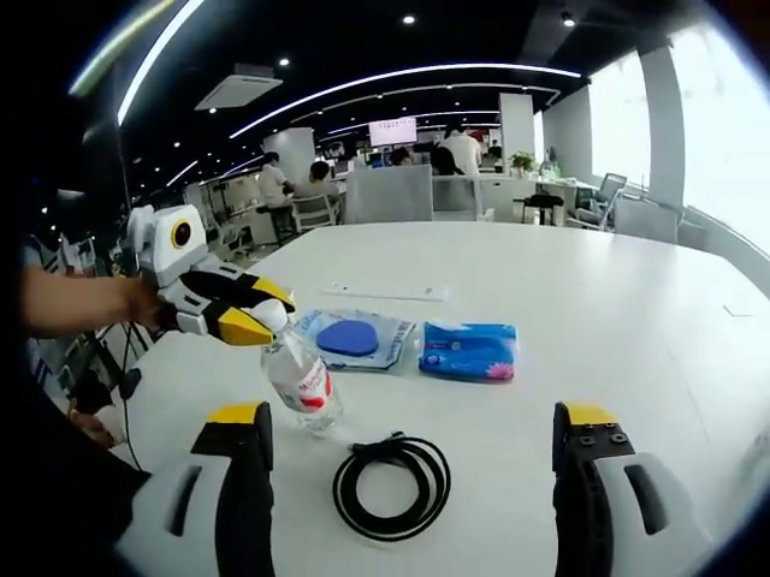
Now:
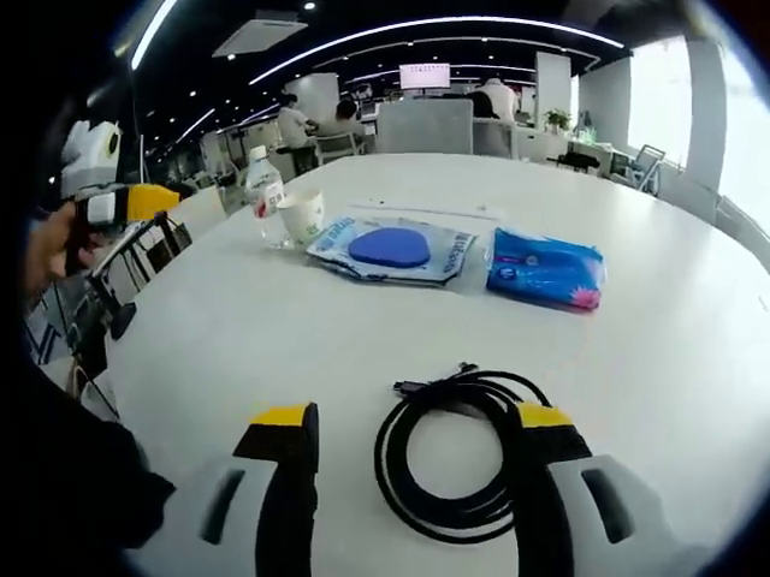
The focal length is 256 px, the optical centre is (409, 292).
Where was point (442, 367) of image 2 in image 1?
[381, 433]
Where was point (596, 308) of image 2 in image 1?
[512, 377]
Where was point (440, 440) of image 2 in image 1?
[378, 481]
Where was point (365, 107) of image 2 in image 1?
[338, 165]
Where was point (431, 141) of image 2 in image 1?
[395, 208]
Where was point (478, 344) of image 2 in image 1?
[408, 418]
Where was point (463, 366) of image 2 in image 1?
[393, 432]
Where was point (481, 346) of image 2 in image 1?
[410, 420]
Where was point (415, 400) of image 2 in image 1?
[360, 455]
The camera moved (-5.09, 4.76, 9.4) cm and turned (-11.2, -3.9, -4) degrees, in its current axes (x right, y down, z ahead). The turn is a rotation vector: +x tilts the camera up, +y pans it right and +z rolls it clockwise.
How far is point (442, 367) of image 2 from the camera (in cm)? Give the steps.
In image 1: (381, 433)
Lens distortion: too large to triangulate
Depth by eye ≈ 20.4 cm
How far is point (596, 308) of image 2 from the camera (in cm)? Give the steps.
In image 1: (512, 377)
Lens distortion: too large to triangulate
Depth by eye ≈ 22.8 cm
